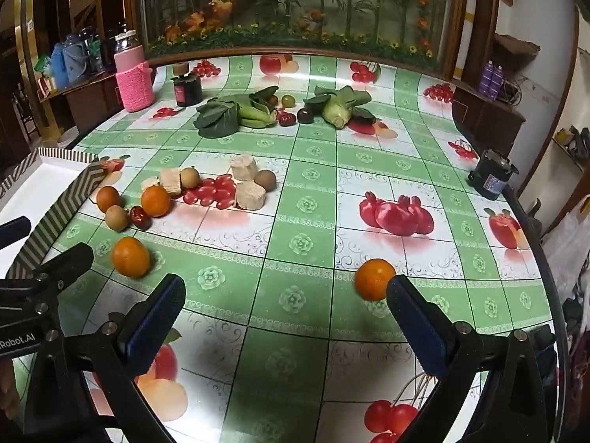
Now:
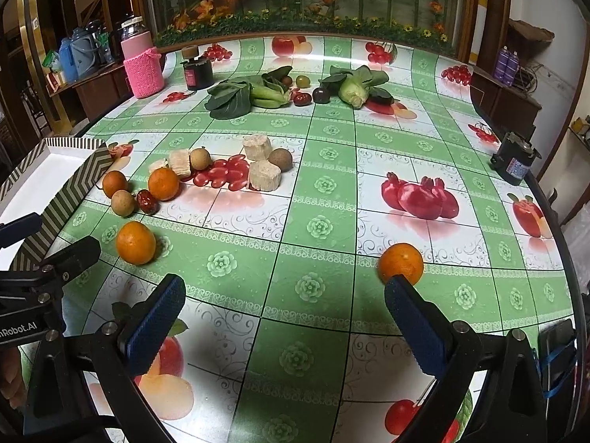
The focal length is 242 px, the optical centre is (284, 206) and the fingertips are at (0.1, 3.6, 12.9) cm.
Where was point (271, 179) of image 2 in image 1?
[256, 199]
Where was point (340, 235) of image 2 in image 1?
[320, 251]
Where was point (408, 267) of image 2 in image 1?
[382, 281]
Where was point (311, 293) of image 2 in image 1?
[293, 304]
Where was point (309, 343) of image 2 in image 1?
[293, 349]
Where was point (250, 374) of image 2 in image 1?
[239, 378]
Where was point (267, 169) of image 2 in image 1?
[252, 190]
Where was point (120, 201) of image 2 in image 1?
[115, 216]
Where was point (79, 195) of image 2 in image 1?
[73, 207]
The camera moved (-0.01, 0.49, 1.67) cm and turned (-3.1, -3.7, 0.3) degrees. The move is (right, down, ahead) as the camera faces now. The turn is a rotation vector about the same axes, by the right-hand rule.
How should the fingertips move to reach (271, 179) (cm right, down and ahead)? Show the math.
In image 1: (256, 199)
Lens distortion: small
With the camera's turn undone = (256, 199) rotated by (3.1, 3.7, -0.3) degrees = (272, 186)
Parallax in y = 186 - 179 = 7 px, too small to triangulate
Depth ≈ 21.1 cm
Right of the camera = (x - centre x) × depth / focal length = (271 - 284) × 21.1 / 242 = -1.1 cm
Down from the camera = (y - centre y) × depth / focal length = (179 - 206) × 21.1 / 242 = -2.4 cm
From the fingertips = (right, down, depth) - fingertips = (-1.1, -2.4, 21.1) - (0.1, 3.6, 12.9) = (-1.2, -6.0, 8.2) cm
Is that point where the fingertips would close? no
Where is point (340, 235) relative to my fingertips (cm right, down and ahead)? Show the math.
In image 1: (320, 251)
Lens distortion: small
With the camera's turn undone = (320, 251) rotated by (3.1, 3.7, -0.3) degrees = (336, 238)
Parallax in x = 336 - 340 = -4 px, too small to triangulate
Depth ≈ 18.7 cm
Right of the camera = (x - centre x) × depth / focal length = (340 - 284) × 18.7 / 242 = 4.3 cm
Down from the camera = (y - centre y) × depth / focal length = (235 - 206) × 18.7 / 242 = 2.2 cm
From the fingertips = (right, down, depth) - fingertips = (4.3, 2.2, 18.7) - (0.1, 3.6, 12.9) = (4.2, -1.4, 5.8) cm
Is that point where the fingertips would close? no
